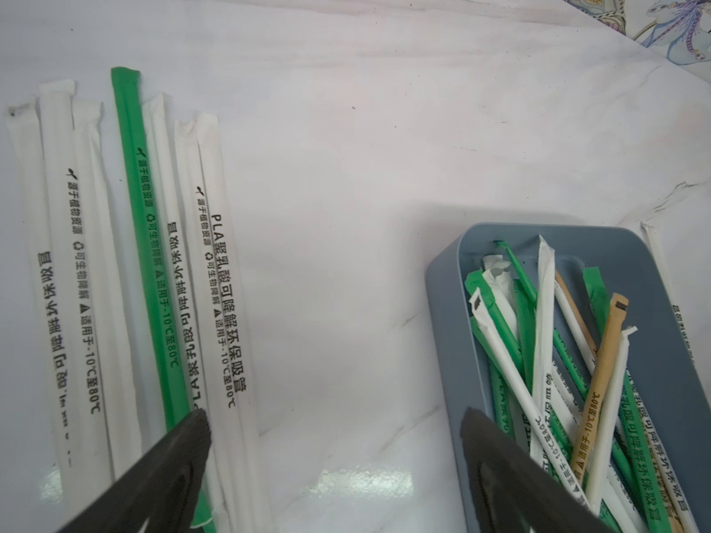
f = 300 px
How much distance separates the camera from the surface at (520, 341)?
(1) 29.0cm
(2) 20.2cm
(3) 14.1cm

(2) 20.2cm

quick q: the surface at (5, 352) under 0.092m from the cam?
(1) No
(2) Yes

(1) No

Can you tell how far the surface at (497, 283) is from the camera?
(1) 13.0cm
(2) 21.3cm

(2) 21.3cm

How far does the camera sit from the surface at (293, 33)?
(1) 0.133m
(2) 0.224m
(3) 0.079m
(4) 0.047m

(2) 0.224m

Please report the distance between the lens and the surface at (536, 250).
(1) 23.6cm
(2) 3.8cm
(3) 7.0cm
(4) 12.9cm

(1) 23.6cm

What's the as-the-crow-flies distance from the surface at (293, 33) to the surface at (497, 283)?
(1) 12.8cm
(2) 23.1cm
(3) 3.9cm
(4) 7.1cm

(2) 23.1cm

